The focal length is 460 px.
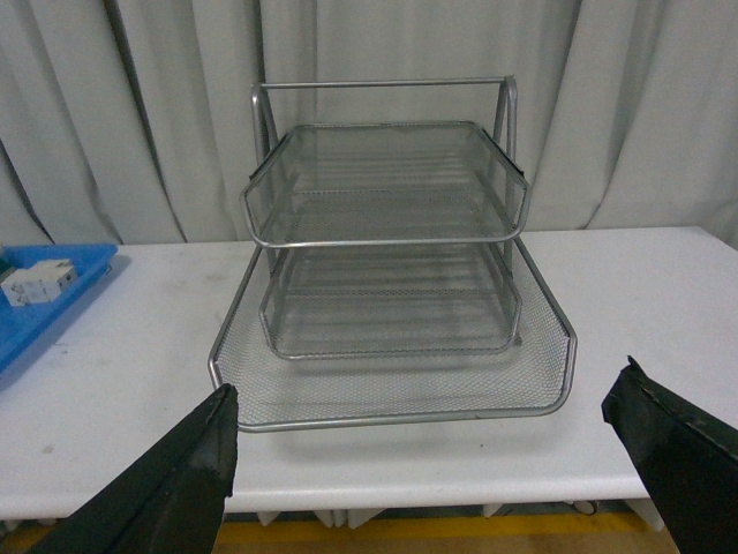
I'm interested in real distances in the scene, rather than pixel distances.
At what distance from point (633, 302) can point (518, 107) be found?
0.309 meters

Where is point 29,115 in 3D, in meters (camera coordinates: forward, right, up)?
(0.646, -0.483, 0.237)

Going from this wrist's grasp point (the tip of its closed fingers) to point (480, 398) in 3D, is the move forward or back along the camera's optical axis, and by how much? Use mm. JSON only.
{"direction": "forward", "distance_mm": 232}

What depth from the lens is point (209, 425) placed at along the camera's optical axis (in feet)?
0.274

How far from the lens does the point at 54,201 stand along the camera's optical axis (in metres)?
0.724

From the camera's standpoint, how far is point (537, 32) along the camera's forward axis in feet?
1.942

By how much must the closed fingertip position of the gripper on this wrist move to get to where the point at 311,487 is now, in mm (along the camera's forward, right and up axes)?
(276, -55, -146)

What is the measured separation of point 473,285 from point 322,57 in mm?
366

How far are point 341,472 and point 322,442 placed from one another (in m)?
0.037

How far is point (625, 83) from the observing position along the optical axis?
2.073ft

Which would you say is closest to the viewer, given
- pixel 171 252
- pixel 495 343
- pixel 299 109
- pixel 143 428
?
pixel 143 428

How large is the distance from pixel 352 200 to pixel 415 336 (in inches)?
10.17

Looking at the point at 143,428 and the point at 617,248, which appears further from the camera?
the point at 617,248

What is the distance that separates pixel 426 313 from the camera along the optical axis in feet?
1.869

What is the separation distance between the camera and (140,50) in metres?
0.587

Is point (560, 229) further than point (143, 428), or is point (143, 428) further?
point (560, 229)

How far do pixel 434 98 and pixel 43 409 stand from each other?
59.1cm

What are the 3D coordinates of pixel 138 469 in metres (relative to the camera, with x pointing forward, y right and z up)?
(0.073, -0.037, -0.030)

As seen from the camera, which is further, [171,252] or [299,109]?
[171,252]

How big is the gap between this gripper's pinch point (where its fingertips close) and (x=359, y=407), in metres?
0.237

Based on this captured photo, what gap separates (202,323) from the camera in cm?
58.2

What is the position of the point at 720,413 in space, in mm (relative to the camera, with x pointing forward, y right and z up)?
(431, 333, -124)

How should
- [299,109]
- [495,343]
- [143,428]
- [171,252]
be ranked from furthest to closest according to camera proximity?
[171,252] → [299,109] → [495,343] → [143,428]

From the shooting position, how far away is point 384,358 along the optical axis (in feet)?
1.668

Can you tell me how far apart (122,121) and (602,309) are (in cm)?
70.0

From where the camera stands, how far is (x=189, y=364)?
516mm

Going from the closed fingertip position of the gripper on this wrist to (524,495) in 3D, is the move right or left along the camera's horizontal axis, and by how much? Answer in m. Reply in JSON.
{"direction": "right", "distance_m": 0.118}
